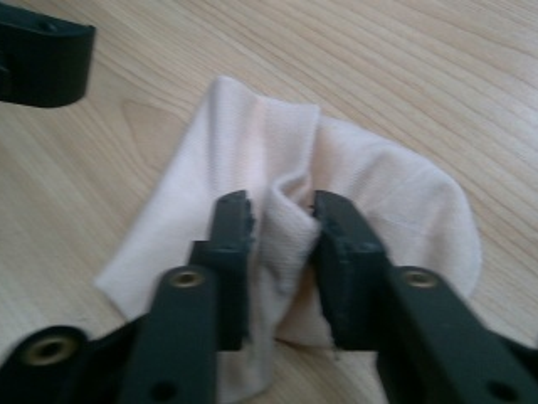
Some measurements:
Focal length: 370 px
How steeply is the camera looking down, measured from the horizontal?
roughly 67°

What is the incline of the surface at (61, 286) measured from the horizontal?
roughly 0°

